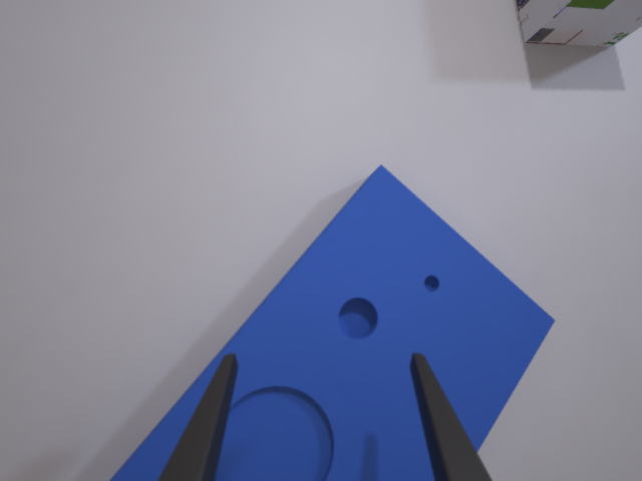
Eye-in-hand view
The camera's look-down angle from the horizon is 76 degrees.
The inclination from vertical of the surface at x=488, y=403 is 90 degrees.
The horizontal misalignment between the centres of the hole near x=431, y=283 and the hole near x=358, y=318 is 4 cm.
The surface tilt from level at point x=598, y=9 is 90 degrees.
